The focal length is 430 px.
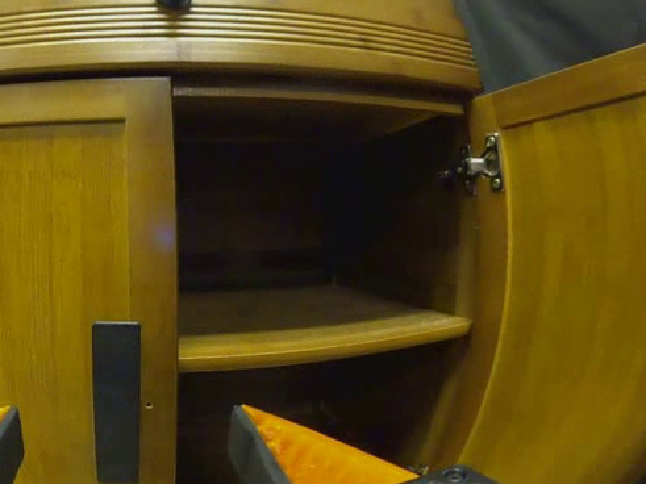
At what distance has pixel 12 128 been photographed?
212 millimetres

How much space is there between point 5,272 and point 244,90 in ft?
0.745

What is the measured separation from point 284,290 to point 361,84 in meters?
0.365

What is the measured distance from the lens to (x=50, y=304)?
9.09 inches

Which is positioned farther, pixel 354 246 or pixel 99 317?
pixel 354 246

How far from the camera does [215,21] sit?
0.864 feet

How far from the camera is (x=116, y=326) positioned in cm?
21.6

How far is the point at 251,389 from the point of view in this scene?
699 mm

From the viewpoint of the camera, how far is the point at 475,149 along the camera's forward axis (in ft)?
1.180

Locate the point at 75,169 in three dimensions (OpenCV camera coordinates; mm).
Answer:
(-157, -54, 233)

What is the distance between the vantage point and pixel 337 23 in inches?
11.76

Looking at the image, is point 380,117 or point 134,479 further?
point 380,117

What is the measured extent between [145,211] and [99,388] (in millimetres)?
133

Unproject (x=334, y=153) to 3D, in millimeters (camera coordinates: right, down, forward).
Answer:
(24, -153, 651)

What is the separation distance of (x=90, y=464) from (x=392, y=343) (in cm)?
26.8

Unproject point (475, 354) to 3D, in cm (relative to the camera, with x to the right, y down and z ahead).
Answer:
(15.5, 11.6, 37.3)

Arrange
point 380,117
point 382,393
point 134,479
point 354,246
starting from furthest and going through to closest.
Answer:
point 354,246 > point 382,393 > point 380,117 > point 134,479

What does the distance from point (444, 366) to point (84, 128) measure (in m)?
0.416

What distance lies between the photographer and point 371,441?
0.551 meters

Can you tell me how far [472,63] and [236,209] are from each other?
416mm

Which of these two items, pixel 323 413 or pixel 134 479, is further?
pixel 323 413

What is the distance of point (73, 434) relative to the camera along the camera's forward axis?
0.242m

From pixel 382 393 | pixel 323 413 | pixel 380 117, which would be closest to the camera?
pixel 380 117
